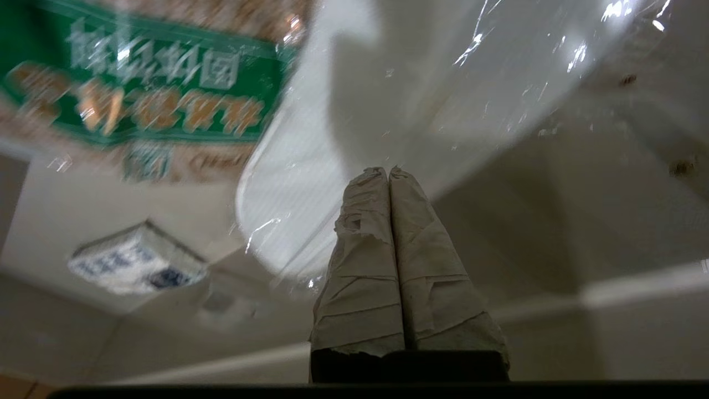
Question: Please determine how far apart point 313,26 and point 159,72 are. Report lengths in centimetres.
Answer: 8.8

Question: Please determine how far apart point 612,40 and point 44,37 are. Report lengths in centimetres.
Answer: 28.0

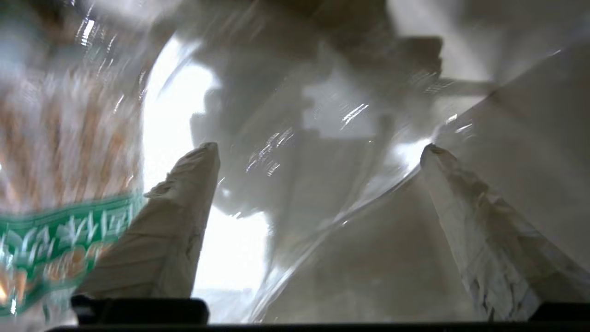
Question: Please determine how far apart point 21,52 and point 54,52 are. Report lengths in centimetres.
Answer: 1.0

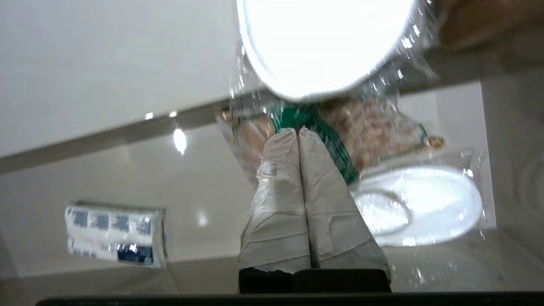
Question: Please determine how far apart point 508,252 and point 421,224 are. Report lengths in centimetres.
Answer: 10.6

